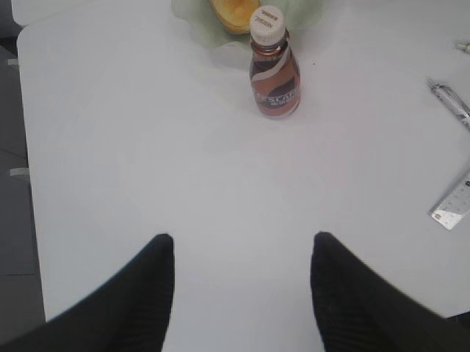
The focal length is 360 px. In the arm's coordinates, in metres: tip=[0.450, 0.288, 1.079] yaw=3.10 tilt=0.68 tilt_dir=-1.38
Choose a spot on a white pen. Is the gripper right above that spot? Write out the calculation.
White pen: pixel (449, 98)
Spot straight below the gripper: (286, 268)
Error right in the picture ≈ 0.197 m
Error up in the picture ≈ 0.196 m
Picture right, in the arm's axes = (cos(yaw), sin(yaw)) = (cos(3.10), sin(3.10)) = (-0.999, 0.042)
Picture up, in the arm's axes = (-sin(yaw), cos(yaw)) = (-0.042, -0.999)
Move = error right × picture right + error up × picture up = 0.197 × (-0.999, 0.042) + 0.196 × (-0.042, -0.999) = (-0.205, -0.188) m
Goal = tip + move = (0.450, 0.288) + (-0.205, -0.188) = (0.245, 0.100) m
Distance to move = √((-0.205)² + (-0.188)²) = 0.278 m
Lined up (within 0.02 m)? 0.278 ≥ 0.02, so no
